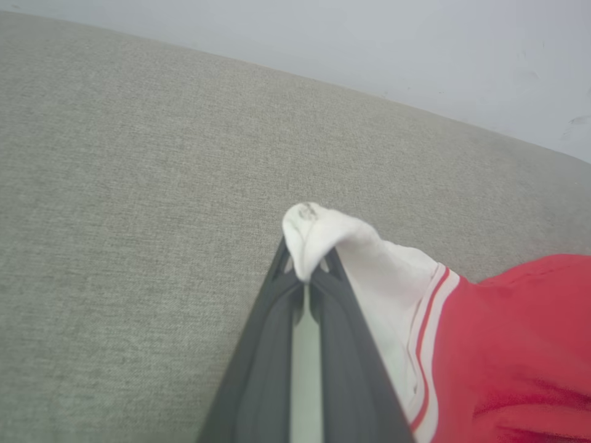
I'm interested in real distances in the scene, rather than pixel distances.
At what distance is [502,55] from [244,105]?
0.547 m

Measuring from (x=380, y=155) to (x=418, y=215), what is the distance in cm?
8.0

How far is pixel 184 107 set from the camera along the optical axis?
0.271 metres

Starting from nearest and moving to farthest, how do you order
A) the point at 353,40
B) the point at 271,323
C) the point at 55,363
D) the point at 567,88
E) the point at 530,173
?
the point at 271,323 < the point at 55,363 < the point at 530,173 < the point at 353,40 < the point at 567,88

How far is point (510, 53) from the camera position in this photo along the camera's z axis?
20.91 inches

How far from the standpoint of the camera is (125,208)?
0.624 feet

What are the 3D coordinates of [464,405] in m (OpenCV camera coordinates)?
(0.094, 0.103, 0.163)

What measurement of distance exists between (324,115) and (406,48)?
1.078ft

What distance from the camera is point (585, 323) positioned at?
221 millimetres

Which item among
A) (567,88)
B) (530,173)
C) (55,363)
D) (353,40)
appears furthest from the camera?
(567,88)

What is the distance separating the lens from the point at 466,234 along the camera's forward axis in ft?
0.834

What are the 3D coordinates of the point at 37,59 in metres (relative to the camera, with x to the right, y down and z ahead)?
(-0.232, -0.146, 0.271)

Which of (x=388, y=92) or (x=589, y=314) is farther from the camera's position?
(x=388, y=92)

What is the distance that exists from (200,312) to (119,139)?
0.147 meters

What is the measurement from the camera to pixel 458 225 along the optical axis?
25.9cm

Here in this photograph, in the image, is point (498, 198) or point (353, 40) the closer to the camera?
point (498, 198)

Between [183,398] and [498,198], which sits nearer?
[183,398]

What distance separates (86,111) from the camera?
23.7 centimetres

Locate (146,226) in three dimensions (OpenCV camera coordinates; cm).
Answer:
(-8.8, 0.3, 18.6)

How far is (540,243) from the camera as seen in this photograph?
10.77 inches

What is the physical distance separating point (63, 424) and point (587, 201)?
0.556 meters

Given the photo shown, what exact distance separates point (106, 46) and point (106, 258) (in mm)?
271

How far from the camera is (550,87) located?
580 millimetres
